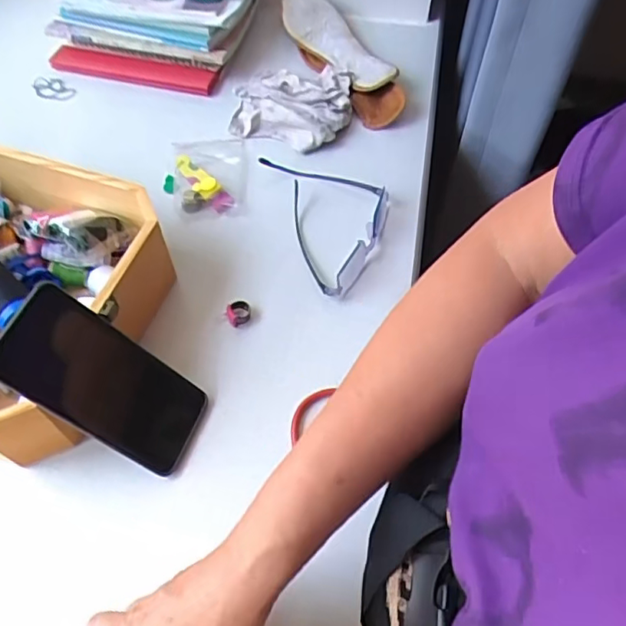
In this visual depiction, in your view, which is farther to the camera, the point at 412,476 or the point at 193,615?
the point at 412,476

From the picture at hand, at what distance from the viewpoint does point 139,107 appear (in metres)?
0.719

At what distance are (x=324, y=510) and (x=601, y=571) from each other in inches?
5.69

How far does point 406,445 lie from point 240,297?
267 millimetres

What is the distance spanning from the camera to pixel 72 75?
2.371 ft

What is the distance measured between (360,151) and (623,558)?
1.939ft

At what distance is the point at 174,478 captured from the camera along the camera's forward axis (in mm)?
460

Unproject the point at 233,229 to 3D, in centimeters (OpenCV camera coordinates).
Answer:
(-8.3, -8.7, 60.2)

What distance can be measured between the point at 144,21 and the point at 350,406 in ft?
1.904

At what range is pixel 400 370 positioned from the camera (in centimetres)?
31.0

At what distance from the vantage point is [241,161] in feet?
2.098

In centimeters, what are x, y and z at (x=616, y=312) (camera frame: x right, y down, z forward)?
(10.5, 0.0, 20.1)

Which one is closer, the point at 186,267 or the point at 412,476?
the point at 412,476

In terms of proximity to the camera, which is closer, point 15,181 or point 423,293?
point 423,293

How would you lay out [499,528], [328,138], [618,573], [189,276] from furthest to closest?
[328,138], [189,276], [499,528], [618,573]

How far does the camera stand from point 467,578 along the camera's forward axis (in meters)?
0.256

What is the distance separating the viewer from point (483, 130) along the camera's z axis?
29.18 inches

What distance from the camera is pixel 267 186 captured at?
2.057 ft

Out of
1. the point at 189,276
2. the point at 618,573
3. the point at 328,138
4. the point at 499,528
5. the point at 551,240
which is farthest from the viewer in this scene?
the point at 328,138

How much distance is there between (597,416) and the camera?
0.195m

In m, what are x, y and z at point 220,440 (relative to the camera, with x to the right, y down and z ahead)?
(-0.077, 0.106, 0.481)

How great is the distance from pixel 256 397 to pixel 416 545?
22.7 centimetres
